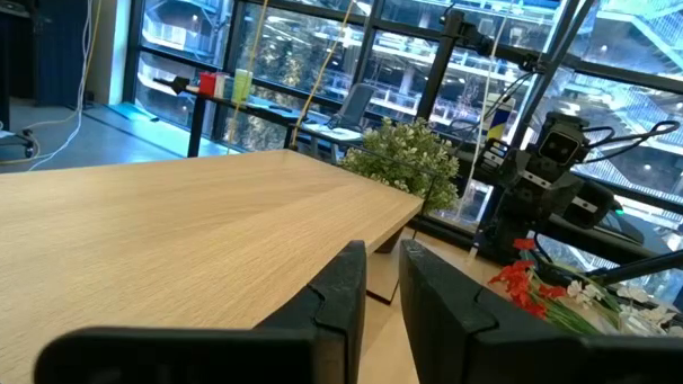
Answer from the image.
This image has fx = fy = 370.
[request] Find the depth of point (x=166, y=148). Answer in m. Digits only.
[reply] 3.38
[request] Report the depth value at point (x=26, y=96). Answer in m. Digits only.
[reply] 3.27
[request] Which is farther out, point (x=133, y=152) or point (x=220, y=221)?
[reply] point (x=133, y=152)
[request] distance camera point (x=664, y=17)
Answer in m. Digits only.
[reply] 2.20
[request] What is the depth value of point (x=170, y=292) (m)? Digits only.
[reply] 0.16
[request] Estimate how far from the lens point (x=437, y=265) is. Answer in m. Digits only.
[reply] 0.09
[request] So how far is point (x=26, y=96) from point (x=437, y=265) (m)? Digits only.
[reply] 4.40
